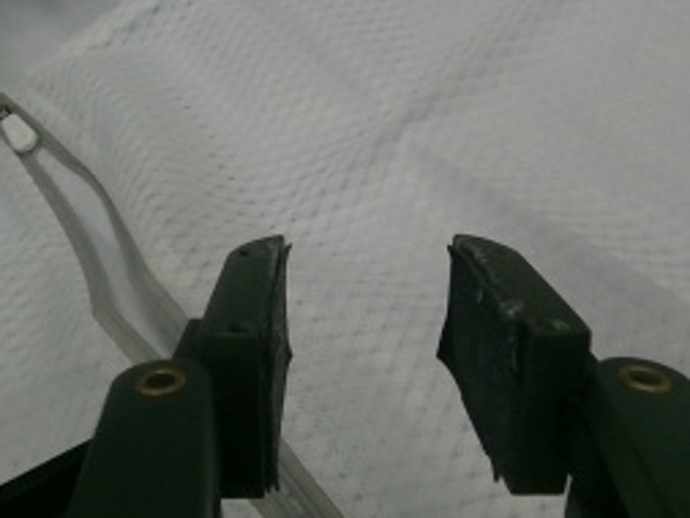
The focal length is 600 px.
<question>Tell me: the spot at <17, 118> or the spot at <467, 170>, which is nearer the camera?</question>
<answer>spot at <467, 170></answer>
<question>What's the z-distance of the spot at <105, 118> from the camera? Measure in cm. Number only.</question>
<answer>23.4</answer>
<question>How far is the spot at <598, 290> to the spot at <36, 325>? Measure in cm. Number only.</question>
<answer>18.1</answer>
